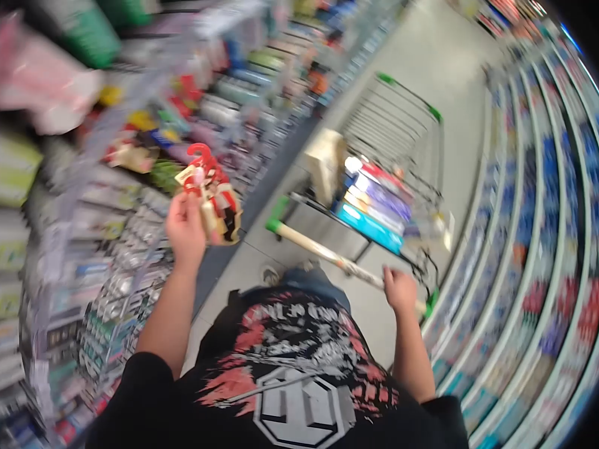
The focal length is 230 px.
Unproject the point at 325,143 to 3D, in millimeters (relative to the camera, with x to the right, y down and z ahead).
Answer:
(72, -213, 583)

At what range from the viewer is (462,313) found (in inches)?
43.55

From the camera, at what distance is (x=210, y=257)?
1033 mm

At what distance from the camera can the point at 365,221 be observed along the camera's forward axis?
0.619m

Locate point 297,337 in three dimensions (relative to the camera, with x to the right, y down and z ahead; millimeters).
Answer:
(-1, 163, 307)

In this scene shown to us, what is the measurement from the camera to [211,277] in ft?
3.816

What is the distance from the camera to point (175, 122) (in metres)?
0.354

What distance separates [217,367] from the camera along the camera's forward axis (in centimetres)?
21.6

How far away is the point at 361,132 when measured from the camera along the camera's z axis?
1.039 meters

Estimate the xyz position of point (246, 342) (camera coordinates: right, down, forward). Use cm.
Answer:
(-7.7, 17.8, 31.0)

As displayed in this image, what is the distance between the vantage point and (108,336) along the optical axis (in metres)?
0.434

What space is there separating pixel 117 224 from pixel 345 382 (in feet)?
1.729

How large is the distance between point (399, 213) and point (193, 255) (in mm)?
547

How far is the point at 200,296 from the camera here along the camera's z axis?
3.897 feet
